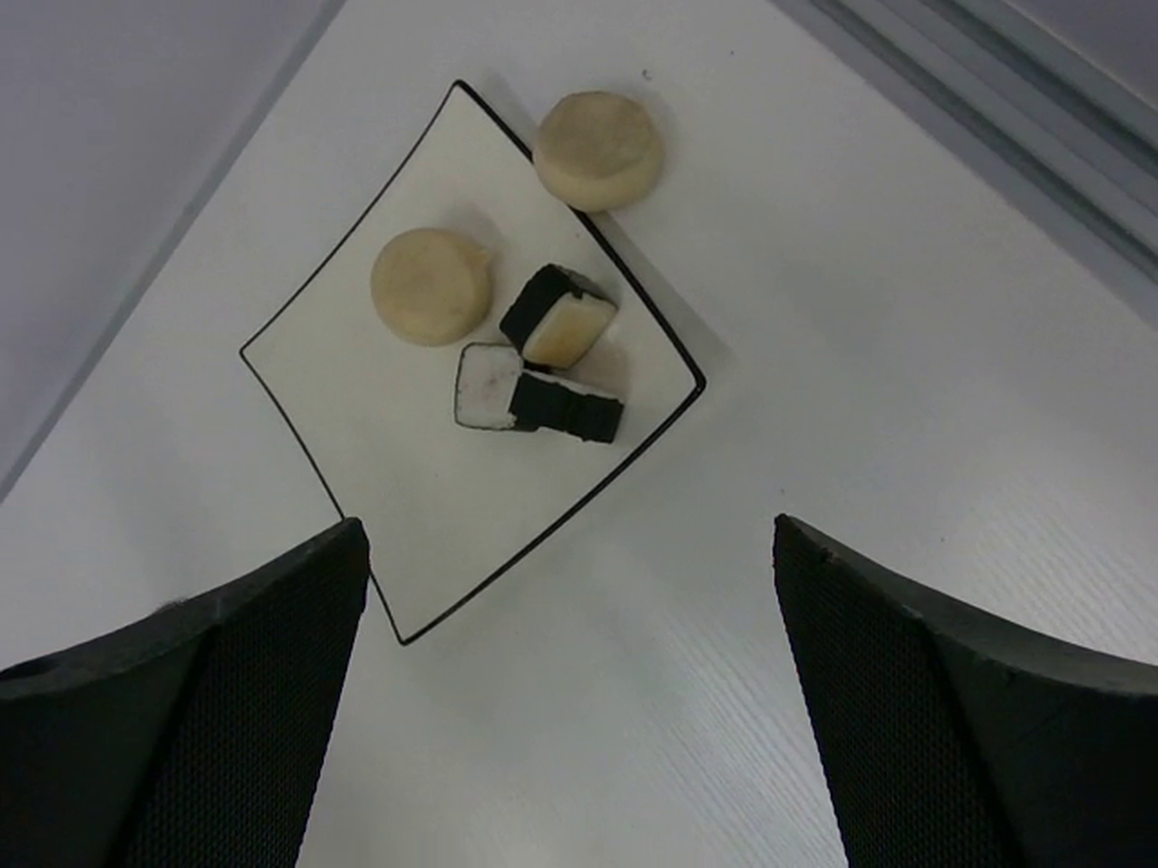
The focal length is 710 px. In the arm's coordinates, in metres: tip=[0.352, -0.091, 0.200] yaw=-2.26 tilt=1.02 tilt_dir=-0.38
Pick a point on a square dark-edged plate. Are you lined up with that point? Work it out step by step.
Square dark-edged plate: pixel (453, 501)
Where the gripper would land, going straight down: (761, 511)
Gap right in the image ≈ -0.164 m
Gap up in the image ≈ 0.004 m
Image right, in the arm's axes = (cos(yaw), sin(yaw)) = (cos(-2.26), sin(-2.26)) = (-0.636, -0.772)
Image up, in the arm's axes = (-sin(yaw), cos(yaw)) = (0.772, -0.636)
Move = gap right × image right + gap up × image up = -0.164 × (-0.636, -0.772) + 0.004 × (0.772, -0.636) = (0.107, 0.124) m
New position = tip + move = (0.352, -0.091) + (0.107, 0.124) = (0.459, 0.033) m
Distance to move = √(0.107² + 0.124²) = 0.164 m
Lined up (within 0.02 m)? 0.164 ≥ 0.02, so no
